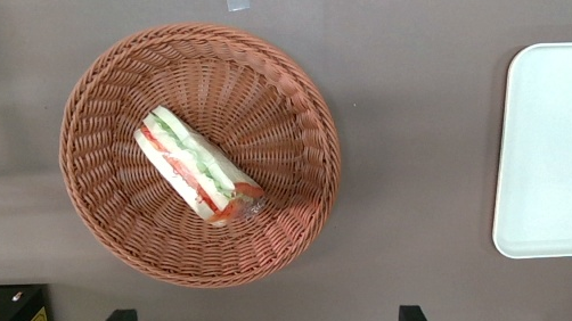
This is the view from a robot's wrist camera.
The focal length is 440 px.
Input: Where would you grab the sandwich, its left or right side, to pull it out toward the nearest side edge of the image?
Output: left
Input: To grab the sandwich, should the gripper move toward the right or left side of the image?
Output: left
